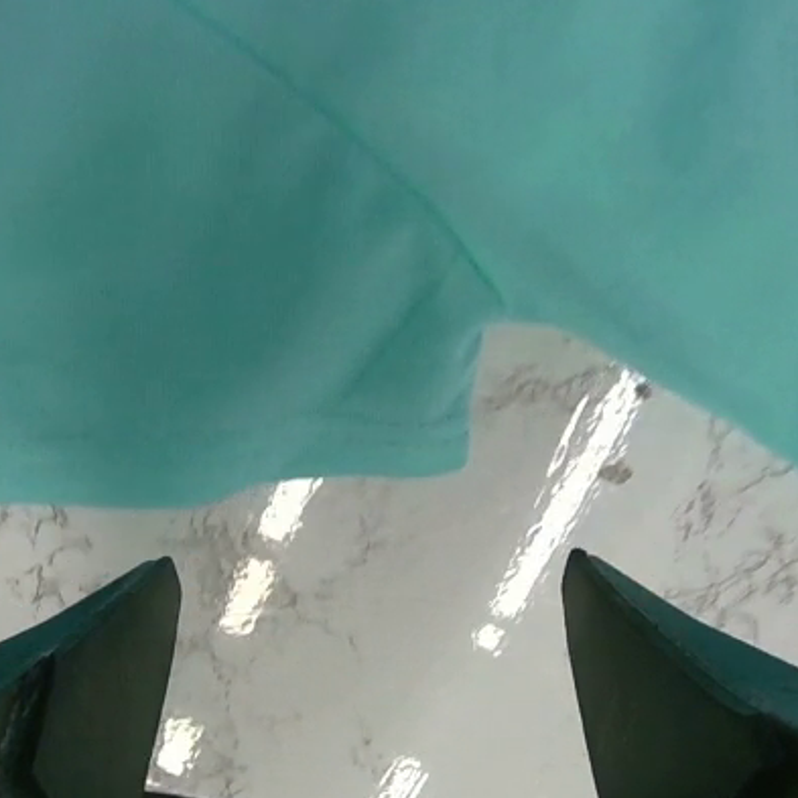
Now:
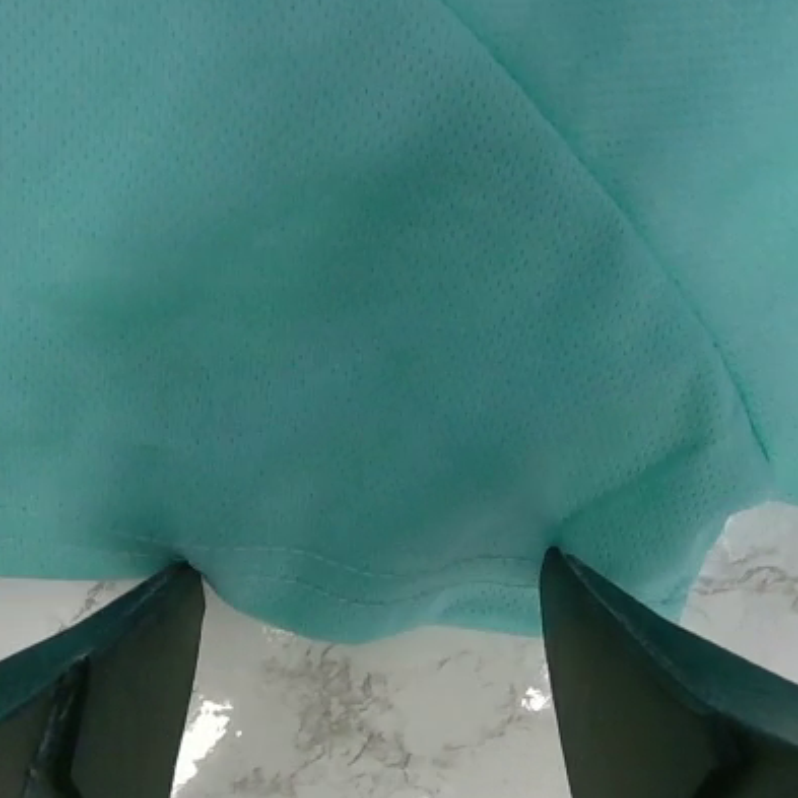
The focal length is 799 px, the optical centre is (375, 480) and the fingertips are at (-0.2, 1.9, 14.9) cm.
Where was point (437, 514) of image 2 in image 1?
[263, 384]
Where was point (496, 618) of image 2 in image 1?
[332, 462]
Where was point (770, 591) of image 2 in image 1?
[540, 400]
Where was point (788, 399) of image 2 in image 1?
[504, 242]
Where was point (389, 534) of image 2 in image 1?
[229, 407]
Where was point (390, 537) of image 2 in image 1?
[231, 409]
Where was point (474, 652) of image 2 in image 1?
[323, 495]
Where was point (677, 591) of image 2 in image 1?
[457, 406]
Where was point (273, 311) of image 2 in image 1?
[97, 236]
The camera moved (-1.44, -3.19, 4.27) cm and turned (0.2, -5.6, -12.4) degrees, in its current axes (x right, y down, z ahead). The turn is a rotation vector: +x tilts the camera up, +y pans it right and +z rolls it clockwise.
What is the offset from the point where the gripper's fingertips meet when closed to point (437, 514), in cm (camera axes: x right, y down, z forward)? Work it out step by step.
Same point in image 1: (263, 384)
Lens distortion: small
Without the rotation = (263, 384) rotated by (-0.2, 5.6, 12.4) degrees = (364, 374)
Shift in y = 374 - 514 = -140 px
Pixels from centre = 374 - 480 = -106 px
Depth = (focal length * move down - pixels from centre * move ahead) / shift = (799 * (-3.19) - (-106) * 4.27) / (-140) = (-2548.81 - (-452.62)) / (-140) = -2096.19 / (-140) = 15.0 cm
Right of the camera = (x - centre x) * depth / focal length = (437 - 375) * 15.0 / 799 = 1.2 cm
Down from the camera = (y - centre y) * depth / focal length = (514 - 480) * 15.0 / 799 = 0.6 cm
Offset = (right, down, depth) - fingertips = (1.2, 0.6, 15.0) - (-0.2, 1.9, 14.9) = (1.4, -1.3, 0.1) cm
Is that point where the fingertips would close? maybe
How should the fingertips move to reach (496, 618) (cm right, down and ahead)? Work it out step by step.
Same point in image 1: (332, 462)
Lens distortion: small
Without the rotation = (332, 462) rotated by (-0.2, 5.6, 12.4) degrees = (414, 464)
Shift in y = 464 - 618 = -154 px
Pixels from centre = 464 - 480 = -16 px
Depth = (focal length * move down - pixels from centre * move ahead) / shift = (799 * (-3.19) - (-16) * 4.27) / (-154) = (-2548.81 - (-68.32)) / (-154) = -2480.49 / (-154) = 16.1 cm
Right of the camera = (x - centre x) * depth / focal length = (496 - 375) * 16.1 / 799 = 2.4 cm
Down from the camera = (y - centre y) * depth / focal length = (618 - 480) * 16.1 / 799 = 2.8 cm
Offset = (right, down, depth) - fingertips = (2.4, 2.8, 16.1) - (-0.2, 1.9, 14.9) = (2.6, 0.9, 1.2) cm
Is that point where the fingertips would close? maybe
